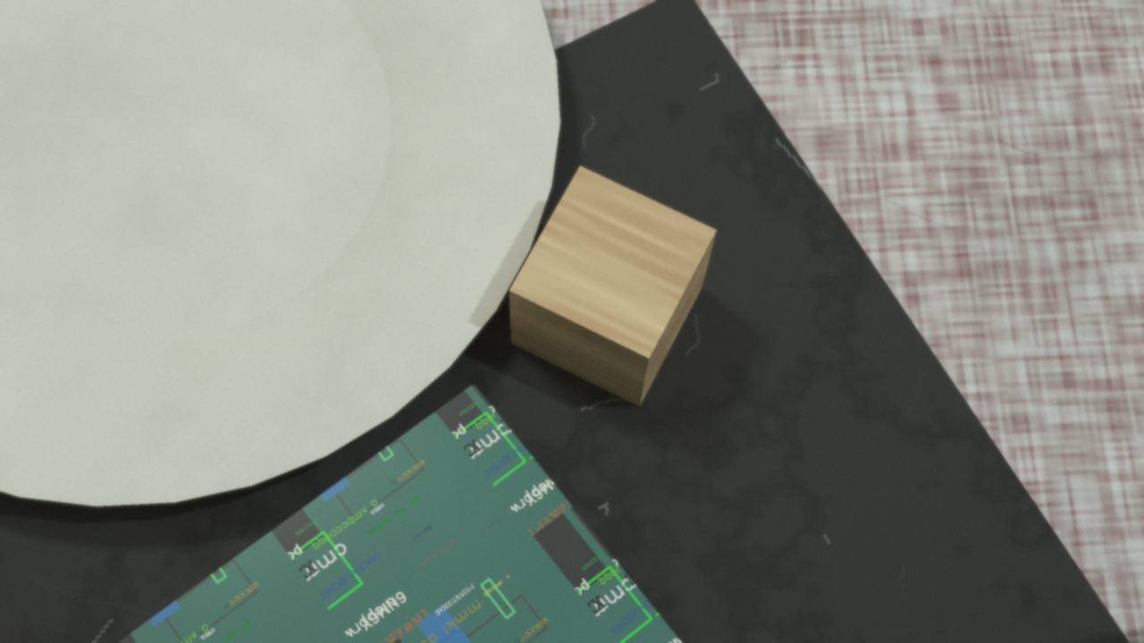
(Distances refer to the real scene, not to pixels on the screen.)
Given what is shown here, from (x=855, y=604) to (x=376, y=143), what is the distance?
19.7 centimetres

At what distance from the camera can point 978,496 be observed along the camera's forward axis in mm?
462

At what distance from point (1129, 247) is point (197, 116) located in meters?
0.288

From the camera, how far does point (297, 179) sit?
1.604 feet

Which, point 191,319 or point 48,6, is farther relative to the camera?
point 48,6

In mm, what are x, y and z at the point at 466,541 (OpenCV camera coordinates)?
(-28, 59, 434)

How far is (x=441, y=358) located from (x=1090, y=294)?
0.196 meters

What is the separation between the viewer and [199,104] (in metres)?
0.497

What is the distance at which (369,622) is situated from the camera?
1.396ft

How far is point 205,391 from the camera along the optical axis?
1.503ft

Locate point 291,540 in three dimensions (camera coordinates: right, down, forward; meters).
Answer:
(-0.075, 0.059, 0.433)

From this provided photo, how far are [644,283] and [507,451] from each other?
2.34 inches

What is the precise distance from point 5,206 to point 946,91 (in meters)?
0.292

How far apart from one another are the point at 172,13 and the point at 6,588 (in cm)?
18.4

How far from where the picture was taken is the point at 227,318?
0.473 meters

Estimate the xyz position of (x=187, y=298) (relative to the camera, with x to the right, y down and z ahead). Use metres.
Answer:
(-0.113, -0.007, 0.475)

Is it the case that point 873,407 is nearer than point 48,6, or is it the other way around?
point 873,407

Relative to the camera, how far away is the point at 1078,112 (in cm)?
50.8

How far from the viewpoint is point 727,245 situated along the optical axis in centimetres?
48.9

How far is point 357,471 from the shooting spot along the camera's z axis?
44.0cm
